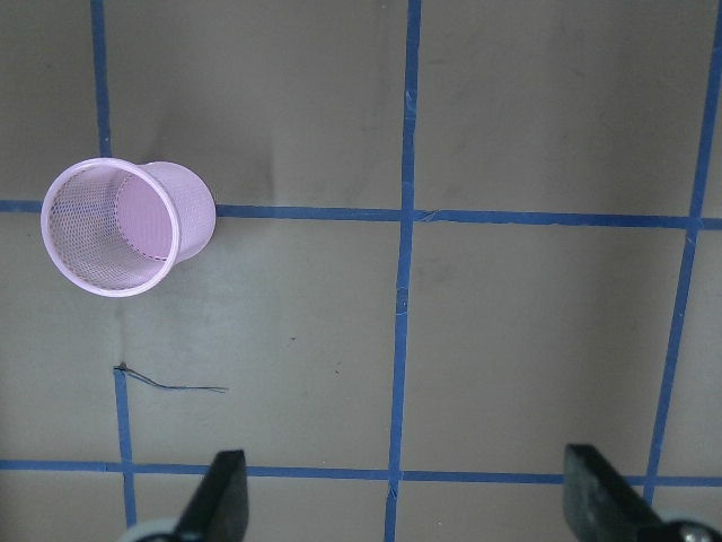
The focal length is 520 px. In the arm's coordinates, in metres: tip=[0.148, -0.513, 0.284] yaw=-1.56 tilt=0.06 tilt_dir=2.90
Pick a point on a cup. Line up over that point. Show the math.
Cup: pixel (124, 226)
Going straight down, the gripper lands at: (383, 287)
Error right in the image ≈ -0.213 m
Error up in the image ≈ 0.057 m
Image right, in the arm's axes = (cos(yaw), sin(yaw)) = (cos(-1.56), sin(-1.56)) = (0.011, -1.000)
Image up, in the arm's axes = (-sin(yaw), cos(yaw)) = (1.000, 0.011)
Move = error right × image right + error up × image up = -0.213 × (0.011, -1.000) + 0.057 × (1.000, 0.011) = (0.055, 0.214) m
Goal = tip + move = (0.148, -0.513) + (0.055, 0.214) = (0.203, -0.299) m
Distance to move = √(0.055² + 0.214²) = 0.221 m
Lined up before moving (within 0.02 m)? 0.221 ≥ 0.02, so no
